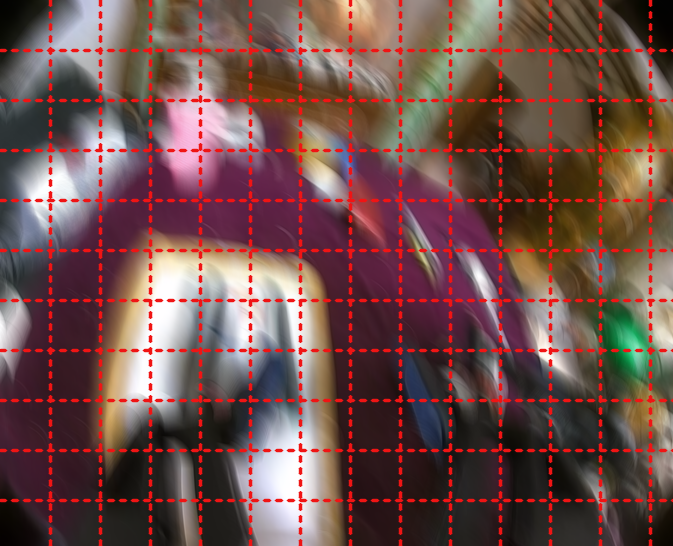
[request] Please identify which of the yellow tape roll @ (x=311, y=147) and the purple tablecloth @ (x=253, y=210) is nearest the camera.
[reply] Closer: the purple tablecloth
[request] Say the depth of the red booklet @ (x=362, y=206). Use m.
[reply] Around 0.419 m.
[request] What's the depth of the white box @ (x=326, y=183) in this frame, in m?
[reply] 0.436 m, roughly.
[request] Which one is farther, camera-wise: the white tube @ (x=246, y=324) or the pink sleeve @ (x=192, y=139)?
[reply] the pink sleeve
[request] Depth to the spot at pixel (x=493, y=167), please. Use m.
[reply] Maybe 2.465 m.
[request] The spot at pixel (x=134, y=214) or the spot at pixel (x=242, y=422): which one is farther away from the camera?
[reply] The spot at pixel (x=134, y=214), it's more distant.
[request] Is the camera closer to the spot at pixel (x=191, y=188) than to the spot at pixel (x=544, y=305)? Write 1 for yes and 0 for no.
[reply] 1
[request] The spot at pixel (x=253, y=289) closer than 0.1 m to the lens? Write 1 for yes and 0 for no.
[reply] 0
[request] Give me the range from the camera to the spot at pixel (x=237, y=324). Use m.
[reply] Somewhere near 0.231 m.
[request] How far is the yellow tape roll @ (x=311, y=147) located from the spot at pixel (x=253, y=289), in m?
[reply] I get 0.336 m.
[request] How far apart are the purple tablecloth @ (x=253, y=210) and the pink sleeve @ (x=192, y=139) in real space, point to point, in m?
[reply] 0.147 m or so.
